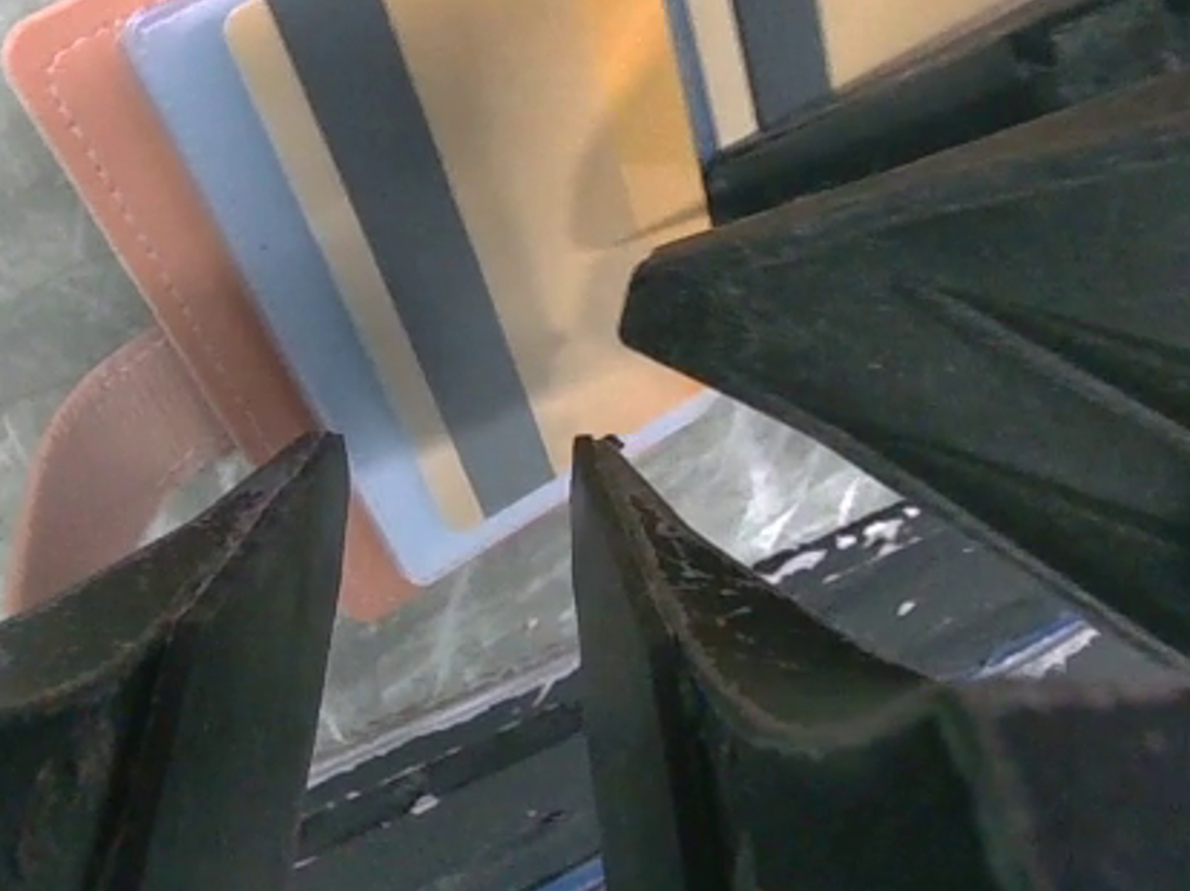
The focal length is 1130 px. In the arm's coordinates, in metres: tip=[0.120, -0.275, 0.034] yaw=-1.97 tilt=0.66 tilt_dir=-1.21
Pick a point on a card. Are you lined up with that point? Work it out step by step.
Card: at (461, 90)
Going straight down, the gripper lands at: (462, 421)
Error right in the image ≈ 0.000 m
Error up in the image ≈ 0.048 m
Image right, in the arm's axes = (cos(yaw), sin(yaw)) = (cos(-1.97), sin(-1.97)) = (-0.389, -0.921)
Image up, in the arm's axes = (-sin(yaw), cos(yaw)) = (0.921, -0.389)
Move = error right × image right + error up × image up = 0.000 × (-0.389, -0.921) + 0.048 × (0.921, -0.389) = (0.044, -0.019) m
New position = tip + move = (0.120, -0.275) + (0.044, -0.019) = (0.164, -0.294) m
Length of the move = √(0.044² + (-0.019)²) = 0.048 m
Lined up (within 0.02 m)? 0.048 ≥ 0.02, so no
